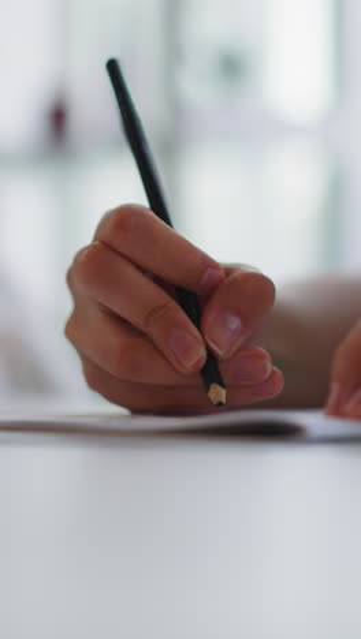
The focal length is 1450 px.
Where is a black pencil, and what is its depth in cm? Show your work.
Position in the image: (162, 215)
Opposite edges: (112, 59), (222, 403)
Apparent size = √((222 − 112)² + (403 − 59)²) = 361 px
Actual size ≈ 15.5 cm
Depth = focal length × actual size ÷ apparent size = 1450 × 15.5 ÷ 361 = 62.3 cm
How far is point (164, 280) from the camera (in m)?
0.62
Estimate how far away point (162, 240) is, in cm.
60.8
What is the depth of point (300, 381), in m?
0.79
